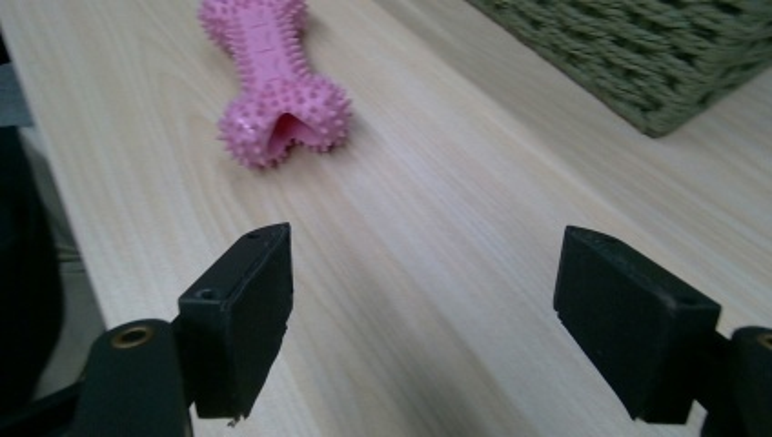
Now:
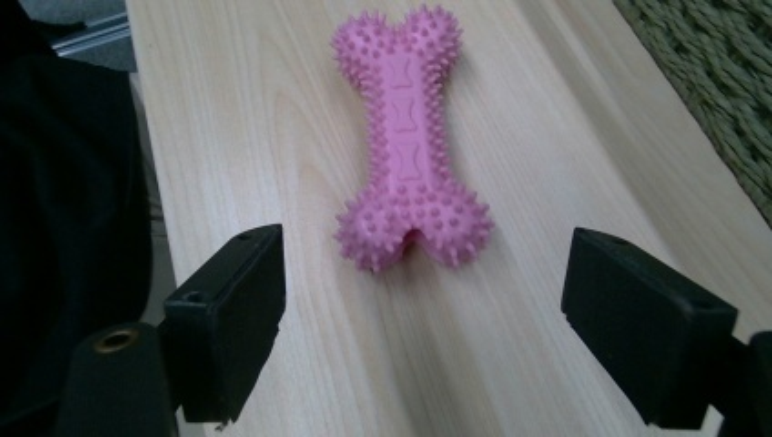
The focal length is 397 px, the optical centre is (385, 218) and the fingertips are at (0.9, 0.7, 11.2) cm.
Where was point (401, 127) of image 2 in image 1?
[262, 49]
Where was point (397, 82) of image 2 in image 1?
[254, 23]
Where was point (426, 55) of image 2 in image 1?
[276, 5]
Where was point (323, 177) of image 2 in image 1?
[209, 121]
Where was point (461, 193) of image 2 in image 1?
[317, 79]
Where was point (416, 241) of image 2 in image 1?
[294, 137]
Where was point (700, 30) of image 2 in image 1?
out of view
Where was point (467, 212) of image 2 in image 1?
[323, 88]
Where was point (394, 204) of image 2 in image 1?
[263, 98]
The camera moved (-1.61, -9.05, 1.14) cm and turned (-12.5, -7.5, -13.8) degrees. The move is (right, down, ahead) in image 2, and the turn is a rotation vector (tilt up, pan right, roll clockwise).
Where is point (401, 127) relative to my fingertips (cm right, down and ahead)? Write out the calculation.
Match in image 1: (262, 49)
Lens distortion: small
Corrected for the turn = (262, 49) rotated by (12.5, 7.5, 13.8) degrees = (363, -81)
Shift in y = -81 - 127 = -208 px
Pixels from centre = -81 - 218 = -299 px
Depth = (focal length · move down - pixels from centre · move ahead) / shift = (397 · (-9.05) - (-299) · 1.14) / (-208) = (-3592.85 - (-340.86)) / (-208) = -3251.99 / (-208) = 15.6 cm
Right of the camera = (x - centre x) · depth / focal length = (401 - 385) · 15.6 / 397 = 0.6 cm
Down from the camera = (y - centre y) · depth / focal length = (127 - 218) · 15.6 / 397 = -3.6 cm
From the fingertips = (right, down, depth) - fingertips = (0.6, -3.6, 15.6) - (0.9, 0.7, 11.2) = (-0.3, -4.3, 4.4) cm
Would closing now pinch that exact spot? no
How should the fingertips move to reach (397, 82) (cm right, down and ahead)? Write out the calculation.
Match in image 1: (254, 23)
Lens distortion: small
Corrected for the turn = (254, 23) rotated by (12.5, 7.5, 13.8) degrees = (361, -115)
Shift in y = -115 - 82 = -197 px
Pixels from centre = -115 - 218 = -333 px
Depth = (focal length · move down - pixels from centre · move ahead) / shift = (397 · (-9.05) - (-333) · 1.14) / (-197) = (-3592.85 - (-379.62)) / (-197) = -3213.23 / (-197) = 16.3 cm
Right of the camera = (x - centre x) · depth / focal length = (397 - 385) · 16.3 / 397 = 0.5 cm
Down from the camera = (y - centre y) · depth / focal length = (82 - 218) · 16.3 / 397 = -5.6 cm
From the fingertips = (right, down, depth) - fingertips = (0.5, -5.6, 16.3) - (0.9, 0.7, 11.2) = (-0.4, -6.3, 5.1) cm
Would closing now pinch that exact spot? no
